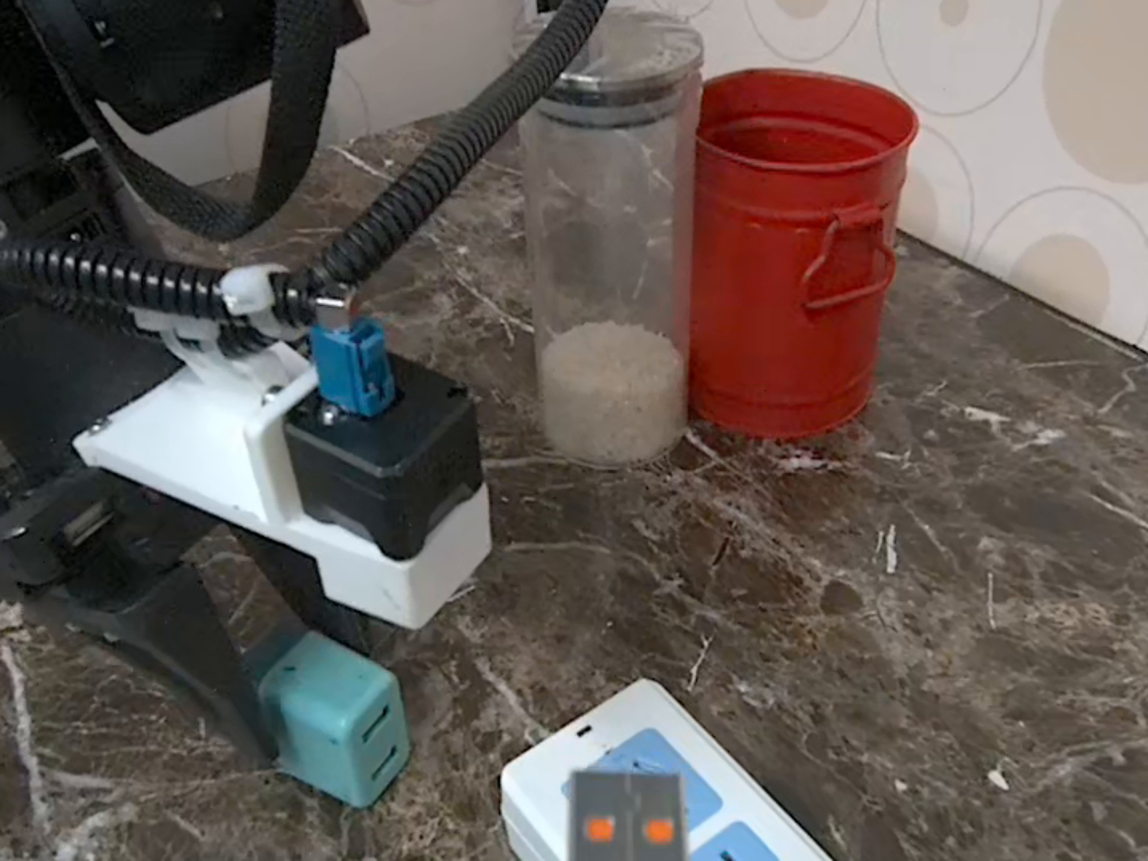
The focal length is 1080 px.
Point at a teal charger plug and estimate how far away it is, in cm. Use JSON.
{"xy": [335, 699], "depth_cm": 31.4}
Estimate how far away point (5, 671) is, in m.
0.38
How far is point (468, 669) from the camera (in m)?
0.38
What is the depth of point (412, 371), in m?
0.23
